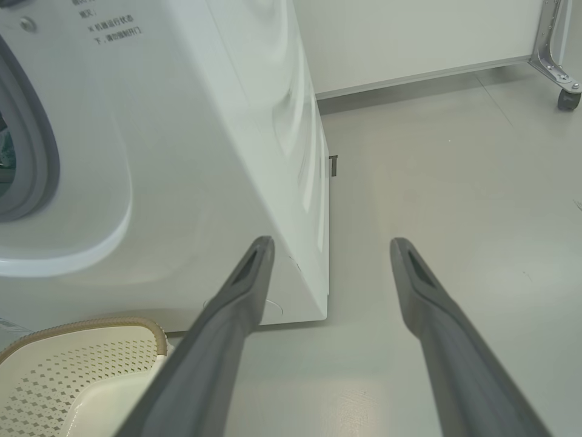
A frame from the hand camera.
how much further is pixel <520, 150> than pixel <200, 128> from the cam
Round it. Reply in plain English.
The distance from the camera to pixel <520, 150> exceeds that to pixel <200, 128> by 36 cm.

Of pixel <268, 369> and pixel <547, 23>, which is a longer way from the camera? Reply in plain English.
Between pixel <547, 23> and pixel <268, 369>, the one that lies farther from the camera is pixel <547, 23>.

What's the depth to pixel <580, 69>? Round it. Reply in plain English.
From where the picture was taken, pixel <580, 69> is about 67 cm away.

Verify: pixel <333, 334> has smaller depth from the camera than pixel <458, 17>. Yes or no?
Yes.

